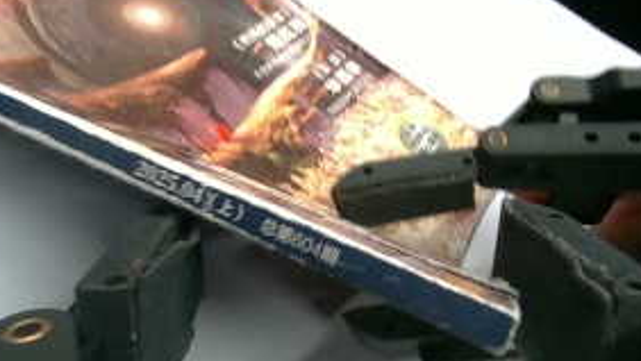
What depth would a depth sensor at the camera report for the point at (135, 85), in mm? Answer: About 174 millimetres
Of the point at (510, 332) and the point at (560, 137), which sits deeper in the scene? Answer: The point at (560, 137)
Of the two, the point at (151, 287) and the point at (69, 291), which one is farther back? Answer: The point at (69, 291)
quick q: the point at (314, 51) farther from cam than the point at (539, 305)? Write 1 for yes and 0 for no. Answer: 1
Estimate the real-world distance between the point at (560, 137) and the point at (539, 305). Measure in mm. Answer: About 62 millimetres
